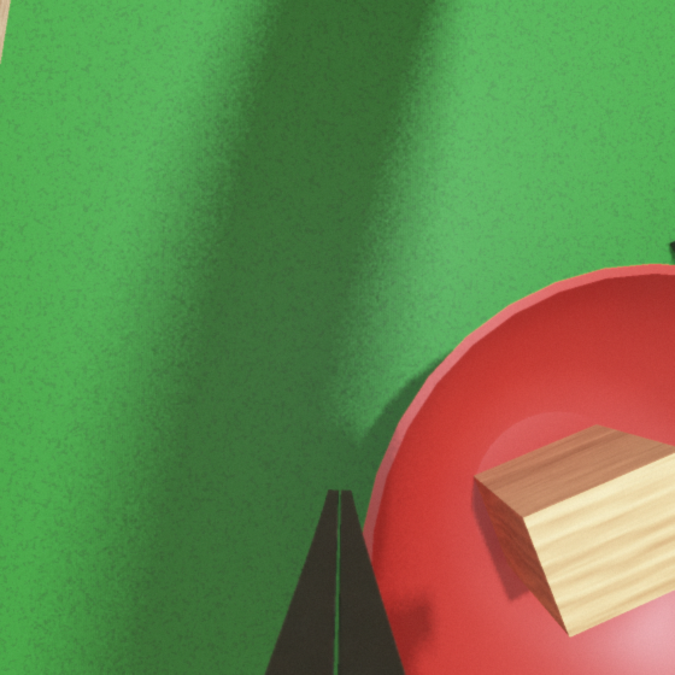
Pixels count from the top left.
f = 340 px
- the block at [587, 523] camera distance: 111 millimeters.
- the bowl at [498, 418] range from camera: 147 millimeters.
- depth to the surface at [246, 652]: 144 millimeters.
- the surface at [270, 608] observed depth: 145 millimeters.
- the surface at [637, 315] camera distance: 124 millimeters.
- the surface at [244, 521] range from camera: 146 millimeters.
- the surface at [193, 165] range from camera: 149 millimeters.
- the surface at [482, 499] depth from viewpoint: 146 millimeters.
